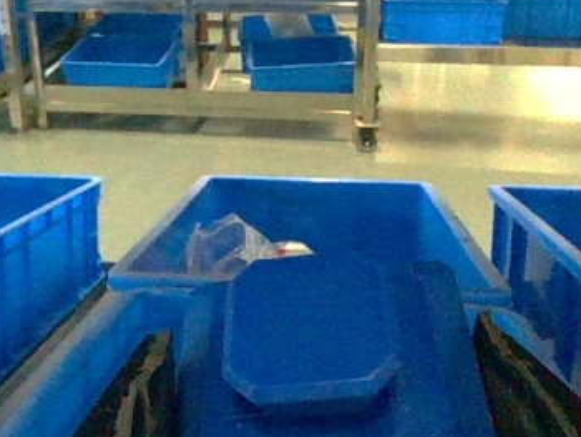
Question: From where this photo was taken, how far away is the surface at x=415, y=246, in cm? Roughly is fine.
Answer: approx. 95 cm

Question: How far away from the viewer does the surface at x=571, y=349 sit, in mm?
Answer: approx. 686 mm

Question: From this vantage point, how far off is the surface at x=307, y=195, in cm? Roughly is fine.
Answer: approx. 99 cm

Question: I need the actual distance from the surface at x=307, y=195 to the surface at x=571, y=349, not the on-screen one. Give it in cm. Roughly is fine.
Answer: approx. 43 cm

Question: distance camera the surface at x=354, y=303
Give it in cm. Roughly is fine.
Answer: approx. 8 cm

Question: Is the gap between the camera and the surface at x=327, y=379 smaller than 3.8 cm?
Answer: nope

